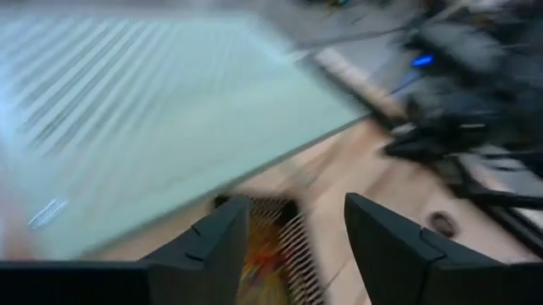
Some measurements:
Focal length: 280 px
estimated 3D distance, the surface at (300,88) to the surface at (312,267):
21.2 centimetres
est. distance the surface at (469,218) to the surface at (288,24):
295.9 centimetres
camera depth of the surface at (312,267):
32.8 centimetres
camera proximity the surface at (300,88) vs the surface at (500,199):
The surface at (300,88)
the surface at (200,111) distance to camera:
23.0 centimetres
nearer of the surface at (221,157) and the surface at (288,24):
The surface at (221,157)
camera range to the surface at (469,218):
52.9 centimetres
